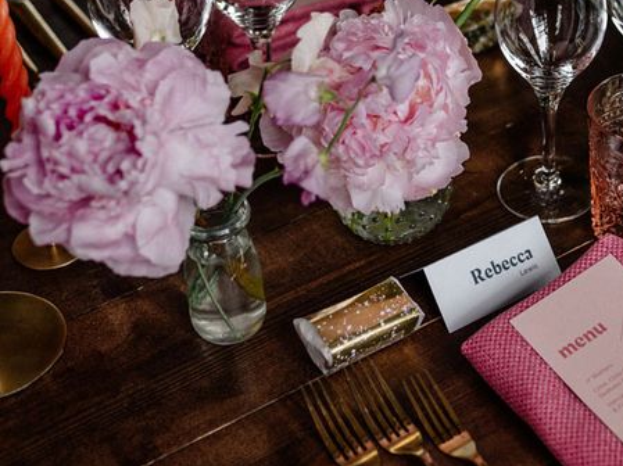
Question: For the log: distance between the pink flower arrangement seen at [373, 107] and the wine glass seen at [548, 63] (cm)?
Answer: 19.8 centimeters

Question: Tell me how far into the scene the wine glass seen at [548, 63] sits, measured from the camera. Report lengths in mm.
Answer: 1202 millimeters

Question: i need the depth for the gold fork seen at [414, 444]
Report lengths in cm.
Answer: 109.4 centimeters

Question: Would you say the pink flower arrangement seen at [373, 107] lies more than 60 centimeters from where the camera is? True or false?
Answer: true

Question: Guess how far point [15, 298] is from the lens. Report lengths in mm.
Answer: 1198 millimeters

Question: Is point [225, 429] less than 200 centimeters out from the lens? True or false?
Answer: true

